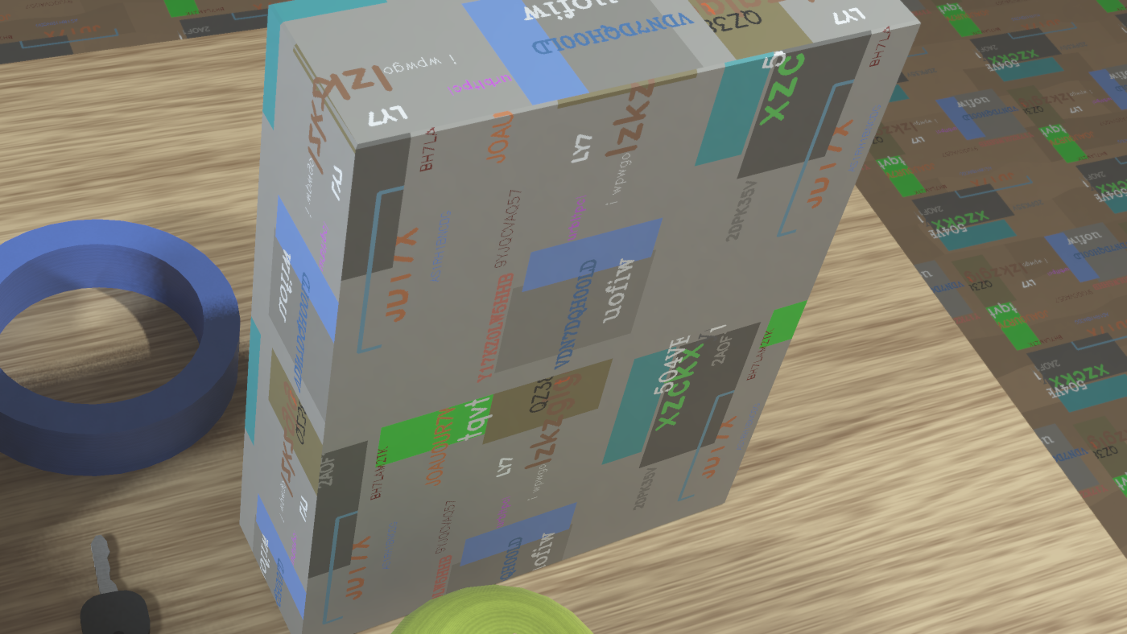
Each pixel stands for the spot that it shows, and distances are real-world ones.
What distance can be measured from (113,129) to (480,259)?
31.3 cm

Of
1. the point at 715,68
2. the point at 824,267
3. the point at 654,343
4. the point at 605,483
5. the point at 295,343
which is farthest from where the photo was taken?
the point at 824,267

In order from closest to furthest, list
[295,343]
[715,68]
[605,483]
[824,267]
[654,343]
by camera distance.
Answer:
[715,68] < [295,343] < [654,343] < [605,483] < [824,267]

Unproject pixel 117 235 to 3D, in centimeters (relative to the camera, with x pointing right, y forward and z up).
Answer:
(-16.7, 64.5, 3.1)

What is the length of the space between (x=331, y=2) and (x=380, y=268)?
68 millimetres

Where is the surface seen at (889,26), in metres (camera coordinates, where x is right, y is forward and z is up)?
(0.089, 0.469, 0.079)

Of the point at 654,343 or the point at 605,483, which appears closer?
the point at 654,343

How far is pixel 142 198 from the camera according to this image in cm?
69.3

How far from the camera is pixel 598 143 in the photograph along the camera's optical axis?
444mm

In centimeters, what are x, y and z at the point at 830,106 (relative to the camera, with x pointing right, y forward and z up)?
(7.5, 48.2, 5.9)

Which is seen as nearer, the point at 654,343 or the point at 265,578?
the point at 654,343

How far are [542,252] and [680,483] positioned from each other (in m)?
0.169

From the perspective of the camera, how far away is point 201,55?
0.756m

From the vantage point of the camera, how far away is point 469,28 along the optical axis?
438mm

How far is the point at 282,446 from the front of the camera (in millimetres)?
524

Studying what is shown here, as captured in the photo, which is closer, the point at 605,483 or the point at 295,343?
the point at 295,343

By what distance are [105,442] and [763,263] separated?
0.766 feet

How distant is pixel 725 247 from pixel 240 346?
223mm

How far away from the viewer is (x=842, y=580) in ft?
2.055

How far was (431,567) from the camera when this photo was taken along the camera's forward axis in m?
0.569

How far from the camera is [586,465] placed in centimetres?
56.8

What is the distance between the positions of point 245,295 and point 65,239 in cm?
7.1

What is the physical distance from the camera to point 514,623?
0.505m
